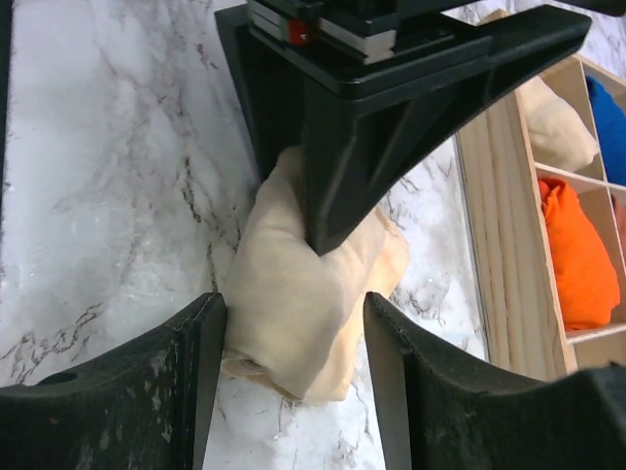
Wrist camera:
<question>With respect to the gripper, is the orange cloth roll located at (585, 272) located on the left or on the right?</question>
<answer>right</answer>
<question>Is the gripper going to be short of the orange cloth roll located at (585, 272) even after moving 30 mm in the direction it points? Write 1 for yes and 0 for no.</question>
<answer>1</answer>
